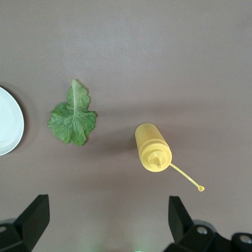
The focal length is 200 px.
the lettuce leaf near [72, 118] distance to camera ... 527 mm.
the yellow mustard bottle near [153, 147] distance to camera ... 393 mm.
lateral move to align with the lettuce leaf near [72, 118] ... 120 mm left.
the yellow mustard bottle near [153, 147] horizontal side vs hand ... Right.
